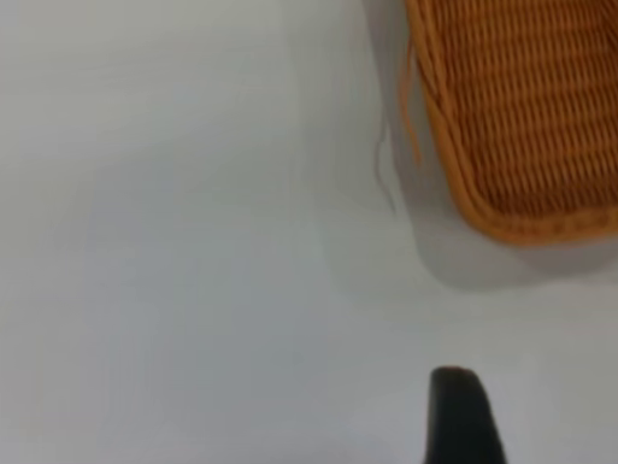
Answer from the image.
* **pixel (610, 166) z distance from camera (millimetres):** 511
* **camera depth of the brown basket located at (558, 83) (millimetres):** 533
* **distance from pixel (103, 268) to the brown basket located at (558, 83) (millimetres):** 345
